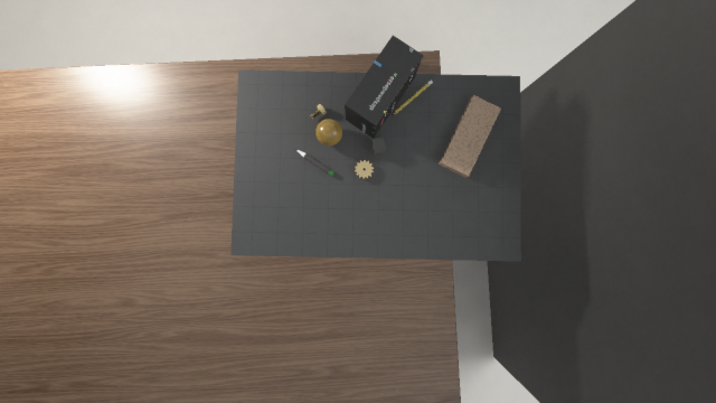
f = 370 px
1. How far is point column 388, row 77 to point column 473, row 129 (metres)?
0.221
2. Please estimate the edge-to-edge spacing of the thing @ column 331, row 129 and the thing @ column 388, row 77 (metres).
0.021
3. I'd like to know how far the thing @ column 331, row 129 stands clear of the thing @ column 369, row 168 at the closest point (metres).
0.059
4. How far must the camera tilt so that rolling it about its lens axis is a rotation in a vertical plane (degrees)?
87
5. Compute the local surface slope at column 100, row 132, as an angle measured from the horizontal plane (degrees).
0
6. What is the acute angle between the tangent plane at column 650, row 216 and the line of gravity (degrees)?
0
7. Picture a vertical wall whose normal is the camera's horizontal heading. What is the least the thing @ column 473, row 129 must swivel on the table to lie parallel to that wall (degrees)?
64
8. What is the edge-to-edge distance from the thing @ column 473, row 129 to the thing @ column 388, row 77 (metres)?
0.130
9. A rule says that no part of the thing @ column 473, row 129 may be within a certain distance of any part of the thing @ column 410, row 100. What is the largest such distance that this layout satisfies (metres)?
0.090
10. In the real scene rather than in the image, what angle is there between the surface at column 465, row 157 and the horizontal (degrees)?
0
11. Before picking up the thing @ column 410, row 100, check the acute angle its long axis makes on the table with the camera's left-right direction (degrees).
41
